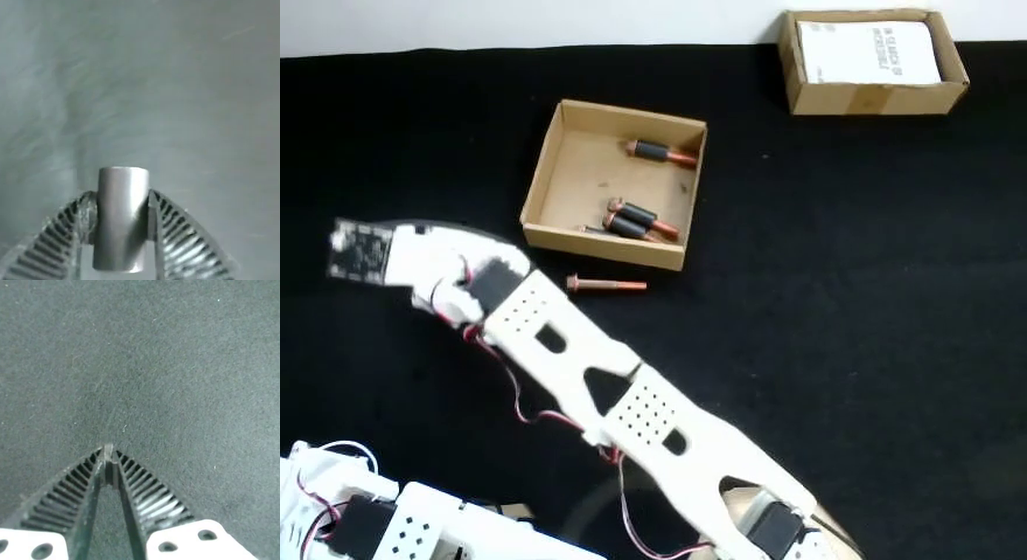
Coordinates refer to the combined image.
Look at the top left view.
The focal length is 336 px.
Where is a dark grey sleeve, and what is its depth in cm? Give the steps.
Location: (118, 215)
Endpoints: (118, 271), (126, 167)
Apparent size = √((126 − 118)² + (271 − 167)²) = 104 px
Physical size ≈ 3.7 cm
Distance = focal length × physical size / apparent size = 336 × 3.7 / 104 = 12.0 cm
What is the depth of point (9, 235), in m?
0.17
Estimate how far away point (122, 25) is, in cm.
25.1
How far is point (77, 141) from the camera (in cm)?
20.7
